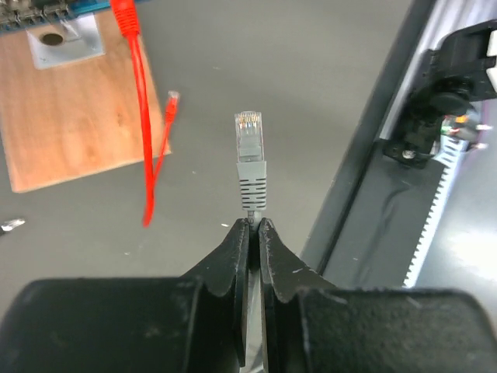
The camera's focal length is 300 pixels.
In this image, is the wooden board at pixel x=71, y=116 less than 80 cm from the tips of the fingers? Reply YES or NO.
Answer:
YES
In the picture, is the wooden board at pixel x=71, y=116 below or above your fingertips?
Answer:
above
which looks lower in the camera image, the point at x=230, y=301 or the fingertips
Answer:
the point at x=230, y=301
